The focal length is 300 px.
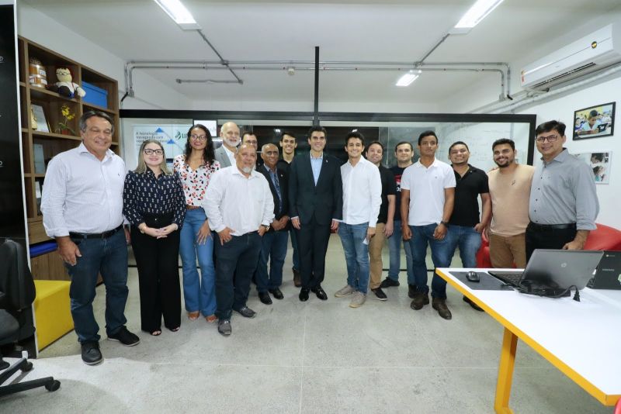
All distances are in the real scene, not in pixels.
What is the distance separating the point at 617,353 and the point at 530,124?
4103 mm

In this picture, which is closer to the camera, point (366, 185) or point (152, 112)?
point (366, 185)

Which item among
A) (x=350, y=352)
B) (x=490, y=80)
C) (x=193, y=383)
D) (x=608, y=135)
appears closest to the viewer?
(x=193, y=383)

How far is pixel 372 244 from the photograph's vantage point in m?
3.28

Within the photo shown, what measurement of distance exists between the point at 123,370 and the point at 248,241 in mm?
1228

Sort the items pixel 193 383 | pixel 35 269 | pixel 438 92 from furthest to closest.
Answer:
pixel 438 92
pixel 35 269
pixel 193 383

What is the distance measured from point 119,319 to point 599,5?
5.63 meters

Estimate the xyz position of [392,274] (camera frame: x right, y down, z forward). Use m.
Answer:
(1.01, 0.83, 3.68)

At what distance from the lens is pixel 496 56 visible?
15.4 feet

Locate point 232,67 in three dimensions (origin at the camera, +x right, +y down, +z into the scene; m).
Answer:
(-1.34, -2.41, 5.14)

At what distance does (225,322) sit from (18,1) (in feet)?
13.3

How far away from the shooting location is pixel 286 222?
124 inches

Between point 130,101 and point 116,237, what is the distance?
3.98 meters

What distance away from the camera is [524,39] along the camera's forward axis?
4.06 m

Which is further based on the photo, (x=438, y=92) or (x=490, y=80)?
(x=438, y=92)

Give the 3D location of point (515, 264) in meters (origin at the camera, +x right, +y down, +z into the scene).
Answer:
(1.93, 0.54, 2.81)

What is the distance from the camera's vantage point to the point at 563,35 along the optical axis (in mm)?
3908

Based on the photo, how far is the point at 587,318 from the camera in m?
1.26

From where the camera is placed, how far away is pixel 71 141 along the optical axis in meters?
3.55

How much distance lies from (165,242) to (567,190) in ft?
10.5

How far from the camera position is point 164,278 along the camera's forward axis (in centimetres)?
241

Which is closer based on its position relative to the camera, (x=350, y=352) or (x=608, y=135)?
(x=350, y=352)

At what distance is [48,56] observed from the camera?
10.4ft
